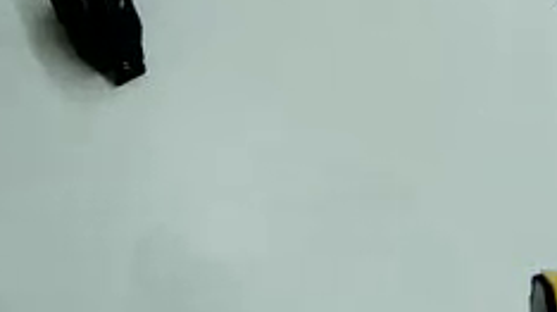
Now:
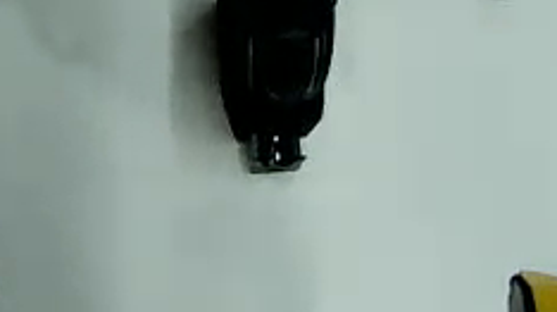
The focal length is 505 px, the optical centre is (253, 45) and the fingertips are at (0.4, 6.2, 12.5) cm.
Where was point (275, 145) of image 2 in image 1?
[122, 58]
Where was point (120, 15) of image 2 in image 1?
out of view
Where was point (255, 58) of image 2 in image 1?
out of view
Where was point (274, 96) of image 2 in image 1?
[103, 10]
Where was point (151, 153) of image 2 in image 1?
[41, 103]
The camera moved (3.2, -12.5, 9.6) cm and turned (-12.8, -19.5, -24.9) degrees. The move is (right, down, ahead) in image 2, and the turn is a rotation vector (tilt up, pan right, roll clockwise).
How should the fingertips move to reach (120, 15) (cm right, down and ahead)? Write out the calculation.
Same point in image 1: out of view, so can't triangulate
Depth by eye ≈ 26.9 cm
Right of the camera ≈ -7.3 cm
Down from the camera ≈ -1.6 cm
From the fingertips = (right, down, depth) - fingertips = (-7.3, -1.6, 26.9) - (0.4, 6.2, 12.5) = (-7.7, -7.8, 14.4) cm
Between the fingers? no
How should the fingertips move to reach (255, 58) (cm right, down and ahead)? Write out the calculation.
Same point in image 1: out of view, so can't triangulate
Depth by eye ≈ 19.0 cm
Right of the camera = (x - centre x) × depth / focal length = (255 - 253) × 19.0 / 505 = 0.1 cm
Down from the camera = (y - centre y) × depth / focal length = (58 - 45) × 19.0 / 505 = 0.5 cm
From the fingertips = (right, down, depth) - fingertips = (0.1, 0.5, 19.0) - (0.4, 6.2, 12.5) = (-0.3, -5.7, 6.5) cm
Between the fingers? no
